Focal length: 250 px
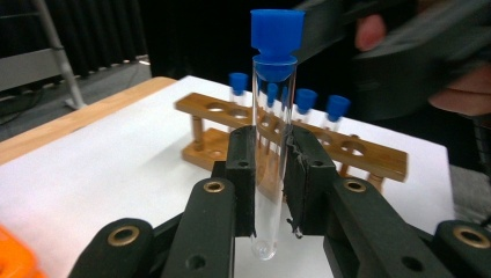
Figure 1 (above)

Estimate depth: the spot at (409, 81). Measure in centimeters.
7.1cm.

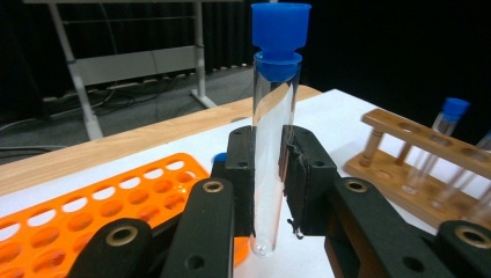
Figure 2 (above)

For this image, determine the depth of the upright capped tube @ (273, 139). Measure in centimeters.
7.4cm.

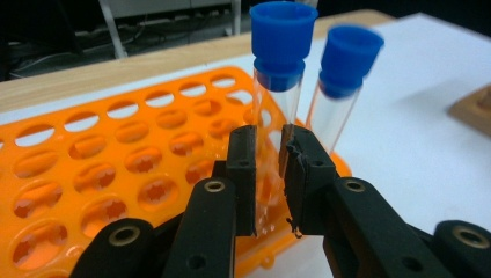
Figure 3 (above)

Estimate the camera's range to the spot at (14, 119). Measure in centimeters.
20.8cm.

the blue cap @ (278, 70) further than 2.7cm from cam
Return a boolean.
True

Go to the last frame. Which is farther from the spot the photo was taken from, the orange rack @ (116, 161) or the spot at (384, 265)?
The orange rack @ (116, 161).

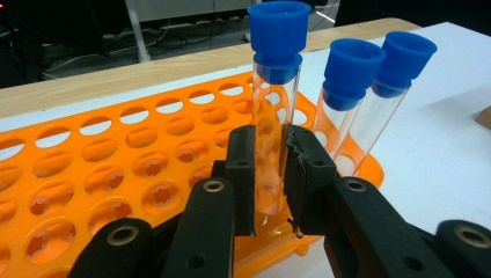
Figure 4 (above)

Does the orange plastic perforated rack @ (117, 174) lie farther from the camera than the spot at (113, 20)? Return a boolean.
False

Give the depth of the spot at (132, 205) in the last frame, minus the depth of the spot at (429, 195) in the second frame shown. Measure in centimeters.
-17.2cm.

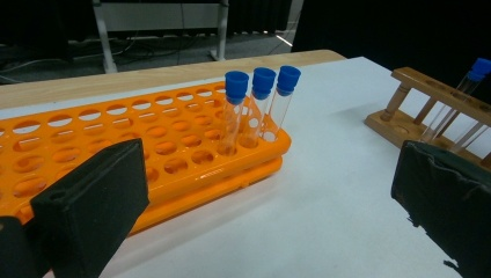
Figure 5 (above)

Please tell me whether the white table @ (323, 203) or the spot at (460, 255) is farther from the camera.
The white table @ (323, 203).

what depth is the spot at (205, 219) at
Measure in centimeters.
21.5cm.

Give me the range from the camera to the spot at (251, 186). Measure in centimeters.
24.9cm.

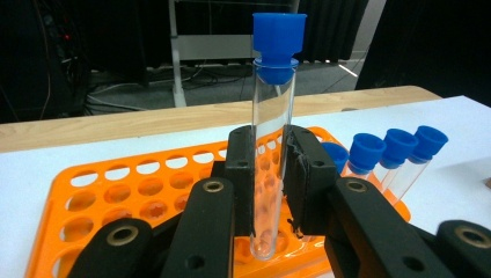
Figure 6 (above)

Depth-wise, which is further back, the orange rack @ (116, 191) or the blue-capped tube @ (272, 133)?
The orange rack.

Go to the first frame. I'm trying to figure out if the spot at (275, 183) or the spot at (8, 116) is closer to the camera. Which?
The spot at (275, 183).

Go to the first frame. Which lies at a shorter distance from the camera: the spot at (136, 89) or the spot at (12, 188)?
The spot at (12, 188).

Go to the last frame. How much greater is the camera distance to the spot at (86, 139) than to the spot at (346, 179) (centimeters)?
24.6cm.

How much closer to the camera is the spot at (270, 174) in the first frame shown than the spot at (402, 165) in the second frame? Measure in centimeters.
24.2cm.

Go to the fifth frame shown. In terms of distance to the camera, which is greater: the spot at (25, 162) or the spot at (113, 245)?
The spot at (25, 162).

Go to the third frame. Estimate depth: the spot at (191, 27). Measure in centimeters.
188.4cm.

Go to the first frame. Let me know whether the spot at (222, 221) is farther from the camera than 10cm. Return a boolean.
False

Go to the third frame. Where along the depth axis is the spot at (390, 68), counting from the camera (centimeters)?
29.6cm.

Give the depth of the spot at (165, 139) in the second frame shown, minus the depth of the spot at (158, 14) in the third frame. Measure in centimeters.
-145.4cm.

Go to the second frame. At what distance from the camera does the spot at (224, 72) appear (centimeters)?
240.9cm.

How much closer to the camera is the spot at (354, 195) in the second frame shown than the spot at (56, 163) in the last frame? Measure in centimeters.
19.2cm.

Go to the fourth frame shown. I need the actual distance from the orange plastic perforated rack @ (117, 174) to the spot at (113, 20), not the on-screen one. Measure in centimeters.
205.1cm.

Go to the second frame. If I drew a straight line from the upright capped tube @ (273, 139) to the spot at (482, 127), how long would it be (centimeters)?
97.8cm.

